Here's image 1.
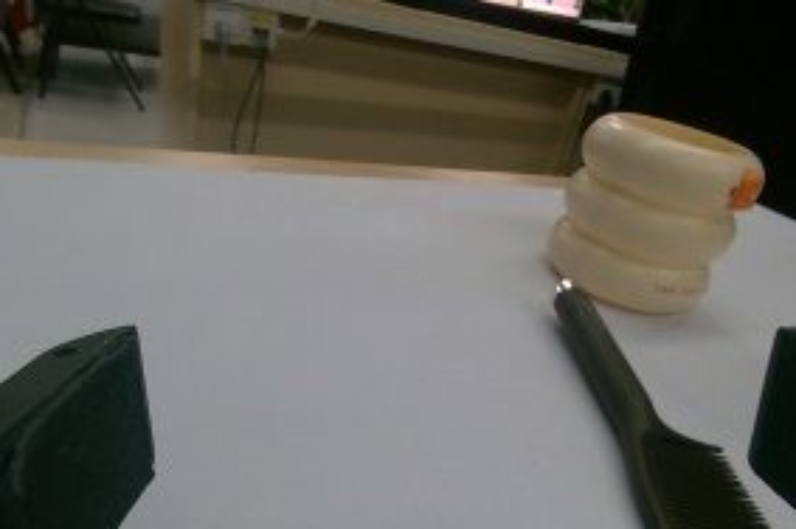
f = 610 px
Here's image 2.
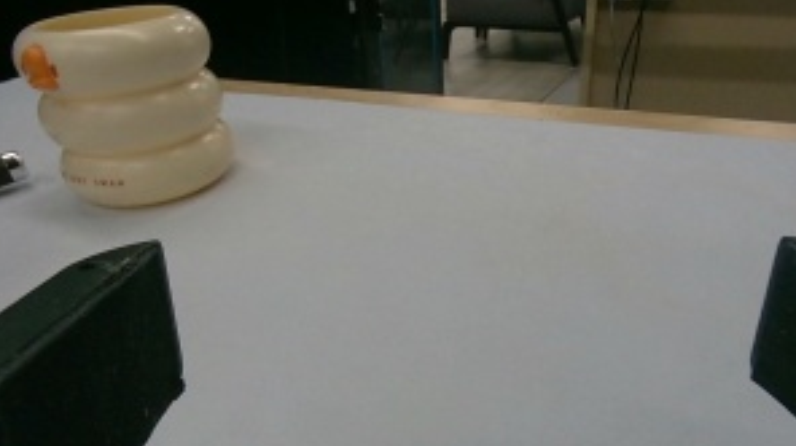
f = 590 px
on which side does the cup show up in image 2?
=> left
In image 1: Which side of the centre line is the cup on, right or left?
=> right
